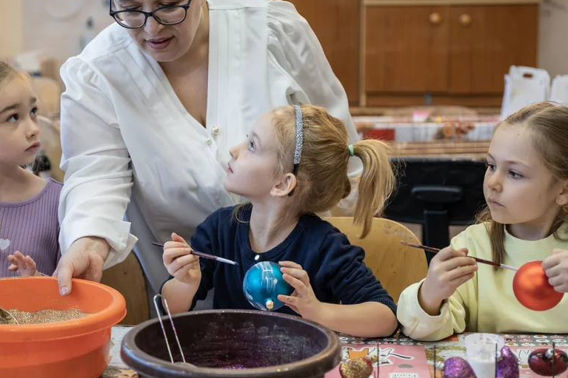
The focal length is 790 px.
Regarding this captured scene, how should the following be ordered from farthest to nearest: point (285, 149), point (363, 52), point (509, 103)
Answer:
1. point (363, 52)
2. point (509, 103)
3. point (285, 149)

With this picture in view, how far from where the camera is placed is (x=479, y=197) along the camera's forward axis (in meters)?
2.60

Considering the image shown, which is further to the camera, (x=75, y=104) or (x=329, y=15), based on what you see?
(x=329, y=15)

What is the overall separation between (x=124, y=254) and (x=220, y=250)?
203 mm

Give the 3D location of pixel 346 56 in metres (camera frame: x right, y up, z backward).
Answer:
(0.41, 0.87, -5.21)

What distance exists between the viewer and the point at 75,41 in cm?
578

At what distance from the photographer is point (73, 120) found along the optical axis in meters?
1.80

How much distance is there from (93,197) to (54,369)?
0.57 m

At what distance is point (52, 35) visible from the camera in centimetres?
579

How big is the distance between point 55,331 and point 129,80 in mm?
829

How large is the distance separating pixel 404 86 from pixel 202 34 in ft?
11.0

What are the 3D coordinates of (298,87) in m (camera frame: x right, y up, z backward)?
(0.03, 0.25, -1.93)

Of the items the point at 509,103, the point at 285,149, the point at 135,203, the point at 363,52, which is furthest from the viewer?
the point at 363,52

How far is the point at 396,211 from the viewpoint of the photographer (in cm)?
273

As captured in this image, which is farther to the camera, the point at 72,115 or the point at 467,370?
the point at 72,115

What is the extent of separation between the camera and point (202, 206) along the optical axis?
1885 millimetres

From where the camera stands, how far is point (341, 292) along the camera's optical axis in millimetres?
1576

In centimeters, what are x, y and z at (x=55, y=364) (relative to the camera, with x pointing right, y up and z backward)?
(-34, -26, -117)

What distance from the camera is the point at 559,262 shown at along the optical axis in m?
1.29

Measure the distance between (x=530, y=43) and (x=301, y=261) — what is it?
12.7ft

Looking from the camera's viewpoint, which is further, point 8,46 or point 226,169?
point 8,46

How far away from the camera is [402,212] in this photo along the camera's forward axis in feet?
8.92

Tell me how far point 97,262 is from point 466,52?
3940 millimetres
